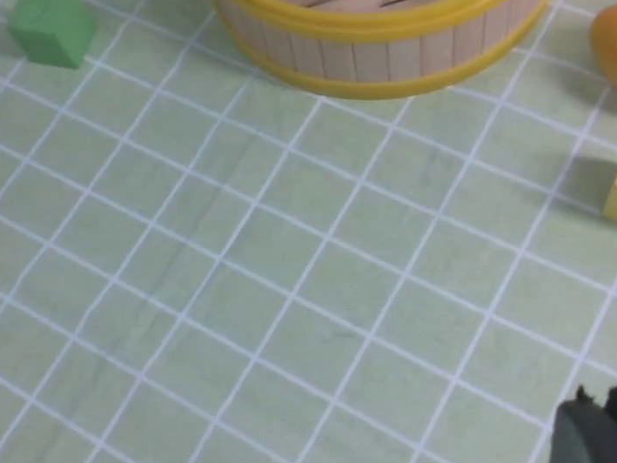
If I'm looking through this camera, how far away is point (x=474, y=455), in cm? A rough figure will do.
It's about 38 cm away.

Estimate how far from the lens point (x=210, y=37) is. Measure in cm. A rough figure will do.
51 cm or so.

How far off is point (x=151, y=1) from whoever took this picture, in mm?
It's 529 mm away.

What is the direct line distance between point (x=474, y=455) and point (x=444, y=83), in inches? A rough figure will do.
Around 8 in, point to point.

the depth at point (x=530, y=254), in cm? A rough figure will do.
About 42 cm.

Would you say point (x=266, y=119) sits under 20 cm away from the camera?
no

